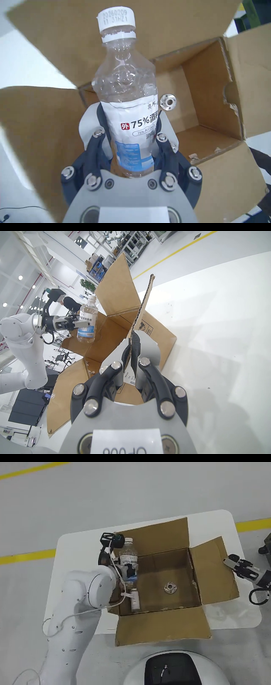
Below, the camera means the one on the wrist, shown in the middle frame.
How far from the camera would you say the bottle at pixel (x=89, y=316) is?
35.5cm
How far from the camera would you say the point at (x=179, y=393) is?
6.8cm
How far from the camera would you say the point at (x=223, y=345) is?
21.1cm
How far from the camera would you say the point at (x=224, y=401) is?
17.0cm
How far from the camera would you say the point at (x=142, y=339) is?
10.3cm
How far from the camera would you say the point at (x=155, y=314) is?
47.4cm
